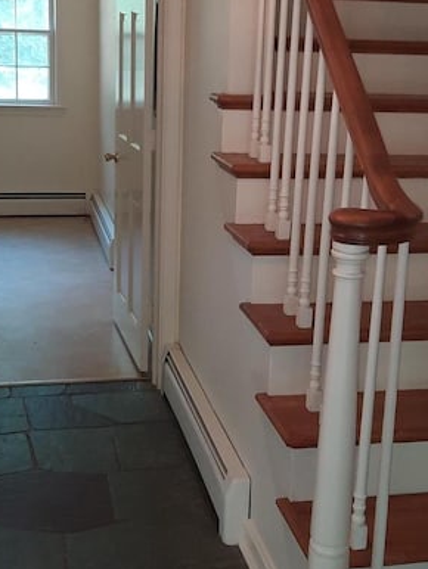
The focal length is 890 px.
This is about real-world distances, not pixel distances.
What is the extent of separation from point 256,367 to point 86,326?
2.20 metres

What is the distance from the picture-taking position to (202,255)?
319cm

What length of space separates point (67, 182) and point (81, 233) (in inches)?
32.4

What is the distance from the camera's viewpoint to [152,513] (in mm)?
2819

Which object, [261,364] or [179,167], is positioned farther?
[179,167]

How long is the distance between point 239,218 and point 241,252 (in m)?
0.12

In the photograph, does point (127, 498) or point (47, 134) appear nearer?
point (127, 498)

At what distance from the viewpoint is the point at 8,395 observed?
12.0 ft

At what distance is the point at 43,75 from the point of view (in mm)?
7266

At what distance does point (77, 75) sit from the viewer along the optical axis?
286 inches

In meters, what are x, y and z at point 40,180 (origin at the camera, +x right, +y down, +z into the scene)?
(-1.43, -0.86, 7.35)

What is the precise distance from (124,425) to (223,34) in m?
1.50

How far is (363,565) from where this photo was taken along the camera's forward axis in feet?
6.60

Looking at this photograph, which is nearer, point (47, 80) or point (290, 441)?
point (290, 441)

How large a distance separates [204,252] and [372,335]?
4.72ft

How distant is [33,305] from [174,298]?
142 cm

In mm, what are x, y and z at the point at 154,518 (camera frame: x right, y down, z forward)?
(-182, 709, 2794)

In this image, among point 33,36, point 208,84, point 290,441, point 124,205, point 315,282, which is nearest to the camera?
point 290,441

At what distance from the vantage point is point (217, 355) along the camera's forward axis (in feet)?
9.80

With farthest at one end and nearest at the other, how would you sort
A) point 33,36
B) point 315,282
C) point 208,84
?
point 33,36, point 208,84, point 315,282

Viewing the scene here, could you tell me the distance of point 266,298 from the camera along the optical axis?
2.49 meters

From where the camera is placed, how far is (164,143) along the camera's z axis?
11.6 ft

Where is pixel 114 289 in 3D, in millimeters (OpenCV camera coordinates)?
(-516, 23, 4645)
